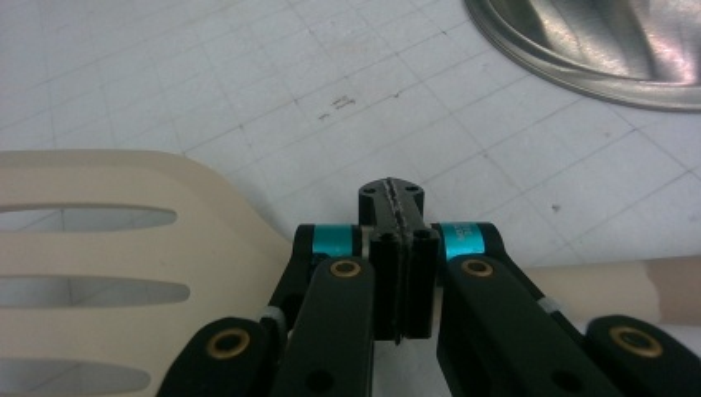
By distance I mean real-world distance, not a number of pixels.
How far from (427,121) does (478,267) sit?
0.075 metres

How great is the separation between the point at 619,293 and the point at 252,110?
0.432 feet

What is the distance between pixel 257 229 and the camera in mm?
100

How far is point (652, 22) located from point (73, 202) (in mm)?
207

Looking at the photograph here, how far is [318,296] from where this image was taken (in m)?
0.060

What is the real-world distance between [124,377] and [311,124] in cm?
9.6

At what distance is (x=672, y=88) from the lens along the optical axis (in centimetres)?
12.1

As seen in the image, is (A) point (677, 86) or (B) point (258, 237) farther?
(A) point (677, 86)

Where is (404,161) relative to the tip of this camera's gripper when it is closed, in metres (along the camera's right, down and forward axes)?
(0.010, -0.019, 0.011)

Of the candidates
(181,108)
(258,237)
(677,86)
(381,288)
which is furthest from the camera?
(181,108)

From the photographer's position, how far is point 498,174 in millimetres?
117

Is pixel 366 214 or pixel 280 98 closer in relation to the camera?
pixel 366 214

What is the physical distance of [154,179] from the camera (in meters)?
0.110

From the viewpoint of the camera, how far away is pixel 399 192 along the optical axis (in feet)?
0.289

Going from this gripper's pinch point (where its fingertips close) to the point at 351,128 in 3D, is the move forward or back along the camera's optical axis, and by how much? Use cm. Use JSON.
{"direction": "forward", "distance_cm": 2.1}

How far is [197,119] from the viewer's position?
0.145 metres

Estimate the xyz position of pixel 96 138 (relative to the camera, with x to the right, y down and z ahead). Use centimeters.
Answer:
(-10.4, -2.5, 14.7)

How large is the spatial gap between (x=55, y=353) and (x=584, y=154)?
15.9 cm

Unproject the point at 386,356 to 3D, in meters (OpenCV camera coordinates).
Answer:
(0.009, 0.041, 0.094)

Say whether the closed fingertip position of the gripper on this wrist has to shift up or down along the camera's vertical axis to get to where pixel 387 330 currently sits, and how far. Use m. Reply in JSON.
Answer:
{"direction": "down", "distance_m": 0.022}

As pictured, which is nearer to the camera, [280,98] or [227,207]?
[227,207]

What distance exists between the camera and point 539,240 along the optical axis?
10.5 centimetres

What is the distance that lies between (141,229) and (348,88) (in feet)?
0.291

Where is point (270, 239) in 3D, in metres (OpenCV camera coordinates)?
(-0.022, 0.011, 0.098)

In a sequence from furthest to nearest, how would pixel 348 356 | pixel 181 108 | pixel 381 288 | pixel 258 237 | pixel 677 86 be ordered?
1. pixel 181 108
2. pixel 677 86
3. pixel 258 237
4. pixel 381 288
5. pixel 348 356

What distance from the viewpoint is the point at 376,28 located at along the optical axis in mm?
159

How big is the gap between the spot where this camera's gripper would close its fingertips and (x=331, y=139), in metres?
0.037
